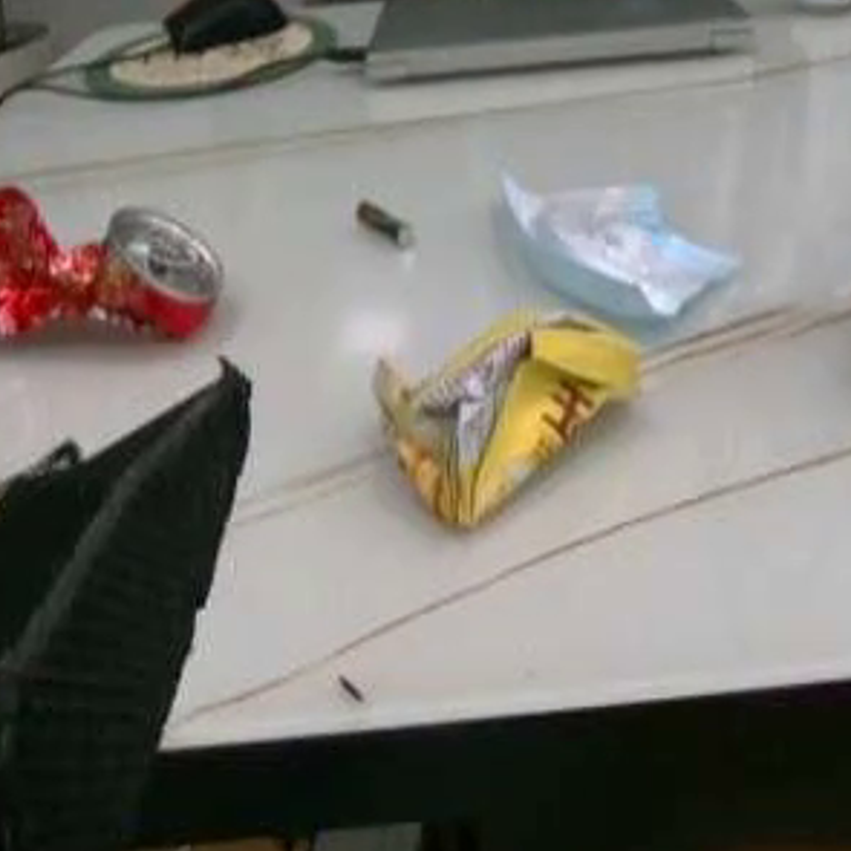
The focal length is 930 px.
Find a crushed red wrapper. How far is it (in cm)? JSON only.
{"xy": [85, 263], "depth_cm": 44.7}
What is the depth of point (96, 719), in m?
0.080
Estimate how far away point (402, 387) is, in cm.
35.0
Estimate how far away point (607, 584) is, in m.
0.304
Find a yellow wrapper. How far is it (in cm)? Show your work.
Position in the image: (503, 408)
Edges: (396, 454), (643, 372)
Apparent span = √((643 - 396)² + (454 - 372)²) = 260 px
Real span ≈ 9.6 cm
Depth = focal length · real span / apparent span = 930 · 9.6 / 260 = 34.3 cm
